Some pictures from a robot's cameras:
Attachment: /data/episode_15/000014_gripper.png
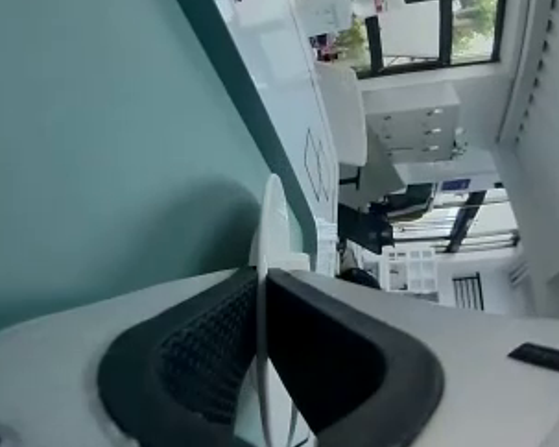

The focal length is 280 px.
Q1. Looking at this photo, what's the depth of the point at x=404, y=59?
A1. 276.7 centimeters.

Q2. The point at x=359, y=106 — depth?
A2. 89.5 centimeters.

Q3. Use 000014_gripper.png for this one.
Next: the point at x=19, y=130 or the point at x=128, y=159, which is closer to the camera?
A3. The point at x=19, y=130.

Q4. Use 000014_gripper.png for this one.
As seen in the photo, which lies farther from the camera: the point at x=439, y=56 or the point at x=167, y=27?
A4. The point at x=439, y=56.

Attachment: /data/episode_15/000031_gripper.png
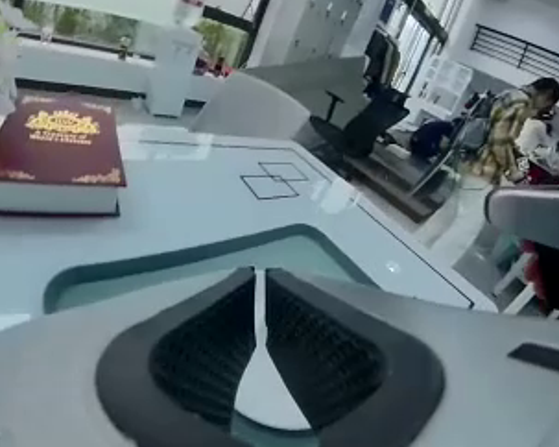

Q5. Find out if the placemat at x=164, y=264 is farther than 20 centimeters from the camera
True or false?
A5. True.

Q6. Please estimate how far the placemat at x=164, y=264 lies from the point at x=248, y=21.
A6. 345.4 centimeters.

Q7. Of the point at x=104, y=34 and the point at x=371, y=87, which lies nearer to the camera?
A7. The point at x=104, y=34.

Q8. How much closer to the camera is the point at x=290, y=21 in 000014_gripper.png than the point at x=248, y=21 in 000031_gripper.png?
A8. 240.4 centimeters.

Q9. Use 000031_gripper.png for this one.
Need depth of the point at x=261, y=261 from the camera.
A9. 34.7 centimeters.

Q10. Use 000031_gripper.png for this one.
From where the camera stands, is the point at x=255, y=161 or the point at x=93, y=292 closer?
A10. The point at x=93, y=292.

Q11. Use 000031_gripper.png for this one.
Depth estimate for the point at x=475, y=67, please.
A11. 450.4 centimeters.

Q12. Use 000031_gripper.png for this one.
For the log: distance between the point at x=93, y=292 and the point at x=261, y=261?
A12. 18.6 centimeters.

